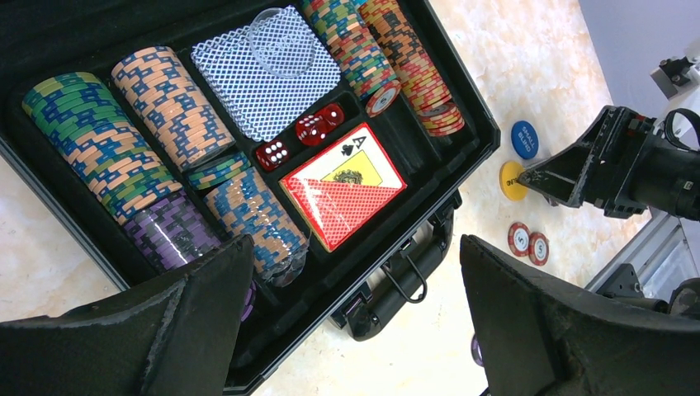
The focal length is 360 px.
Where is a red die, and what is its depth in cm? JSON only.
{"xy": [271, 153], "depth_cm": 25.5}
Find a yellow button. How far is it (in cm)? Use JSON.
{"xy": [513, 190], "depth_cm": 41.8}
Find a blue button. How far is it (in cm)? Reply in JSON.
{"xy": [523, 135], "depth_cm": 43.9}
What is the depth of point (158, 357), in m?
0.078
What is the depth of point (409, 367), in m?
0.317
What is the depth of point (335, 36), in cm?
28.1
